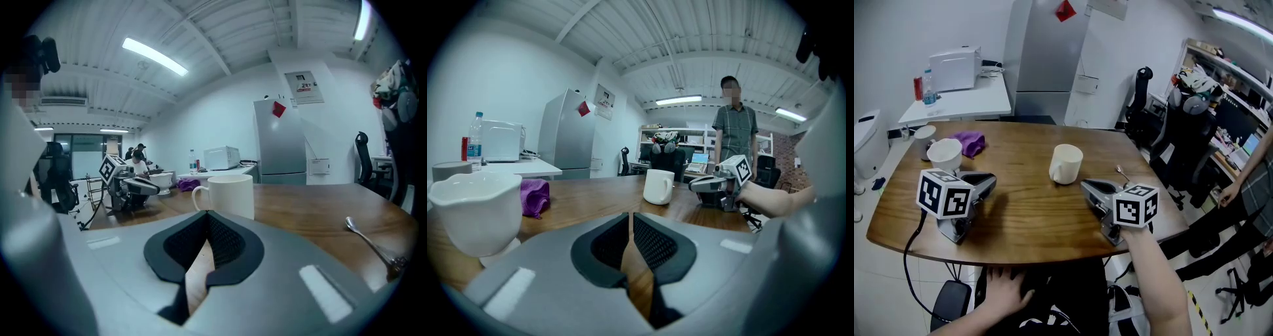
Of the mug at 225,194 and pixel 163,142, which is a longer way from the camera? Tell me briefly.
Answer: Pixel 163,142 is further away.
Could you estimate how far pixel 150,83 is from the camera? Tell me briefly.
Answer: I'd estimate 1.65 m.
Which is further into the scene, pixel 194,123 or pixel 274,89? Tell me briefly.
Answer: Farther: pixel 194,123
In this picture, how far from the camera is pixel 236,198? Tell me briefly.
Answer: I'd say 0.14 m.
is pixel 244,165 more distant from the lens than pixel 248,149
(Y/N)
Answer: N
